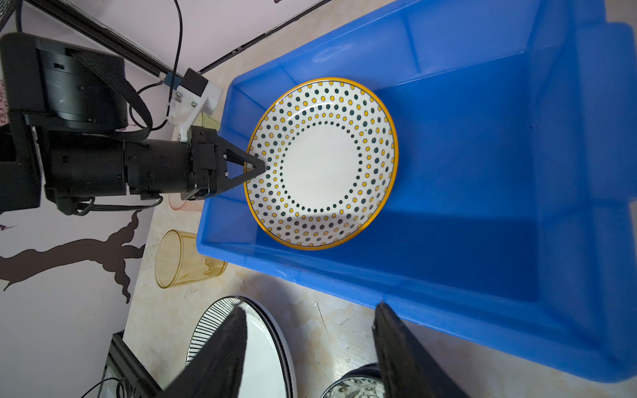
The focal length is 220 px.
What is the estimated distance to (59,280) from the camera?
0.542 m

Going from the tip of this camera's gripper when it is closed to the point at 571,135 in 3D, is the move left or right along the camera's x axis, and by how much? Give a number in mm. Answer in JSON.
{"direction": "right", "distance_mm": 147}

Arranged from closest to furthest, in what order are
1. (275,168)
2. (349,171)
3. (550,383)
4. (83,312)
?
(550,383) < (349,171) < (275,168) < (83,312)

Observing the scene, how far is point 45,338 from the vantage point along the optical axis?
0.523 metres

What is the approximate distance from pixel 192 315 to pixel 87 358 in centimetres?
42.3

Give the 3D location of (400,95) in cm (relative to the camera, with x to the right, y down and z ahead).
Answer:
(11.3, -10.9, 27.7)

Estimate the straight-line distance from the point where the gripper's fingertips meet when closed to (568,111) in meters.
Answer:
0.179

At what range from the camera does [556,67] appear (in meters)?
0.145

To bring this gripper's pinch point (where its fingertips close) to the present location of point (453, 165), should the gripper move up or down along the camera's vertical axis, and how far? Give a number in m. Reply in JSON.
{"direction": "up", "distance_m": 0.073}

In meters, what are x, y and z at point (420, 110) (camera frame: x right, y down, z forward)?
(0.130, -0.086, 0.259)

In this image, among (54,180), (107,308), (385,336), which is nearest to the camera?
(385,336)

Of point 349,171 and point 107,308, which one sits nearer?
point 349,171

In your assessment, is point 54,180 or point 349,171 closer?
point 54,180

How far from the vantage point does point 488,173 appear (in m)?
0.210

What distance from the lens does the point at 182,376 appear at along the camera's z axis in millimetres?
61

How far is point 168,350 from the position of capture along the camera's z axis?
17.71 inches

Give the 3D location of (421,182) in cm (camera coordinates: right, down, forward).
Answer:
(12.2, -0.6, 24.1)

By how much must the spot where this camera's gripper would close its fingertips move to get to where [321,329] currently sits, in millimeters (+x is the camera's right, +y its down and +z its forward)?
(16, 111, 180)

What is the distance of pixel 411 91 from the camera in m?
0.270

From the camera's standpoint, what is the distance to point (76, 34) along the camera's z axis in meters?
0.561

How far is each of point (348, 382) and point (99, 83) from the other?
301mm

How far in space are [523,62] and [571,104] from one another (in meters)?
0.125

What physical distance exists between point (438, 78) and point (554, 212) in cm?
16.9

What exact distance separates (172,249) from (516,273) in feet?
1.437

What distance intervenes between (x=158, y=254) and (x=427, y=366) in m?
0.431

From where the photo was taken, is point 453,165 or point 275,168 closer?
point 453,165

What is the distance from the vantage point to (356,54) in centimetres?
24.6
